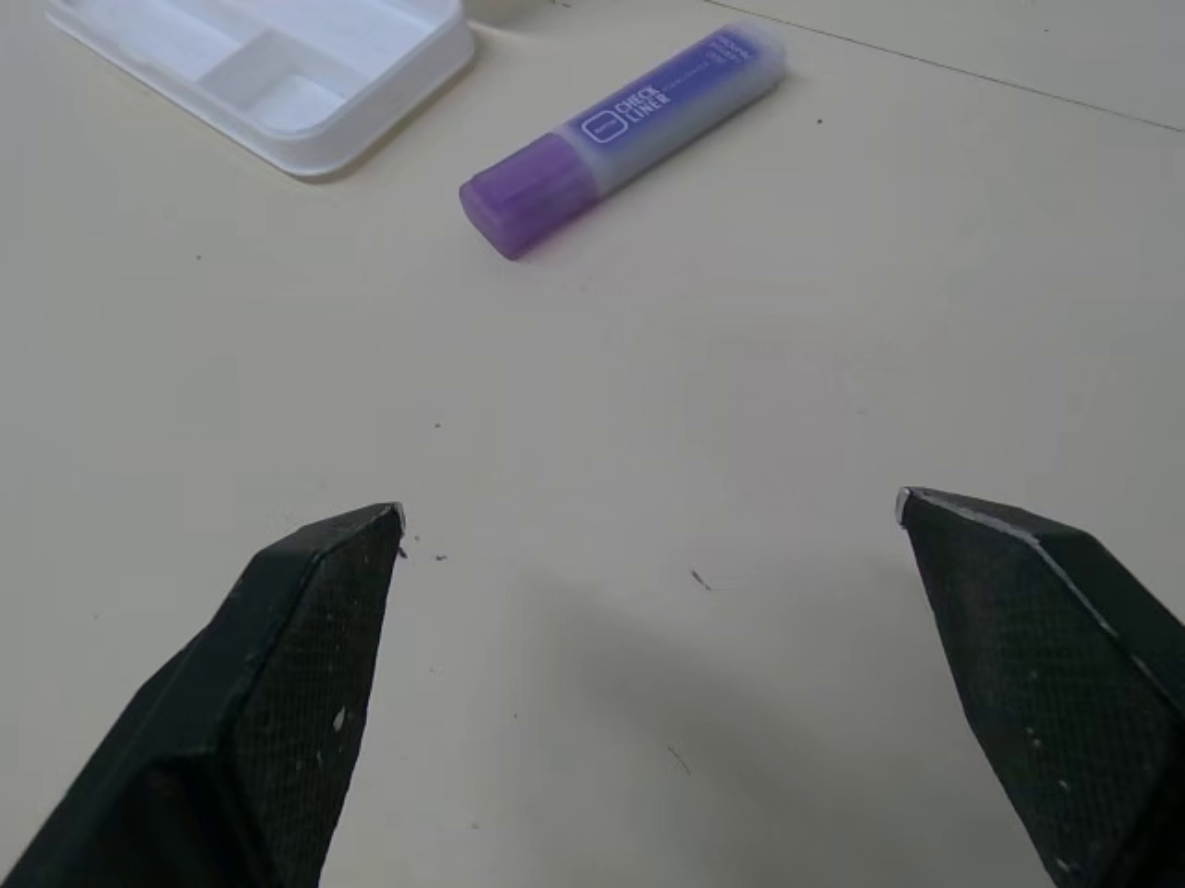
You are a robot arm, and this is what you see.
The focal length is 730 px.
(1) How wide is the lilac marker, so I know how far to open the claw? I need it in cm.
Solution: 2.4
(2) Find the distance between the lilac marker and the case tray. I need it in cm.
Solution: 14.2
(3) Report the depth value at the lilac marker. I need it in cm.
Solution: 21.3
